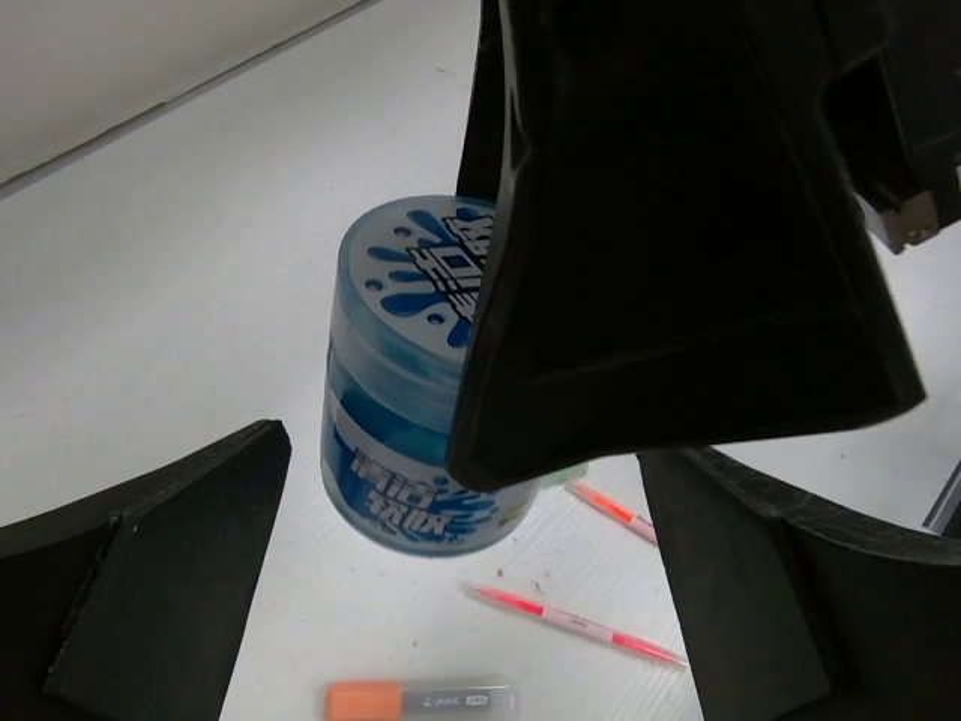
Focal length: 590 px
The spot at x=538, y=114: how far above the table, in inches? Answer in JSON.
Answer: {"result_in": 14.5}
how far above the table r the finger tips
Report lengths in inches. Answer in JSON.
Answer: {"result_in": 10.6}
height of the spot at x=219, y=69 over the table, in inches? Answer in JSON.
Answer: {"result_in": 0.0}
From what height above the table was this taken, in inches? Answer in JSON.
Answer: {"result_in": 16.3}
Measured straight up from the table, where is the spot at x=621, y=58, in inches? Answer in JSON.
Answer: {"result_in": 14.8}
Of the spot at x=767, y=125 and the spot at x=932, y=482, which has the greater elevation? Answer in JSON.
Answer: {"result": "spot at x=767, y=125"}
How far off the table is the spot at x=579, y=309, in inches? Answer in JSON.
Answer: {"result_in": 13.5}
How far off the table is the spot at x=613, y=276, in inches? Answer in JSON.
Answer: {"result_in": 13.7}
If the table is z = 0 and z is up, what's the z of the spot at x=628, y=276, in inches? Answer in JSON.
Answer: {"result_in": 13.7}
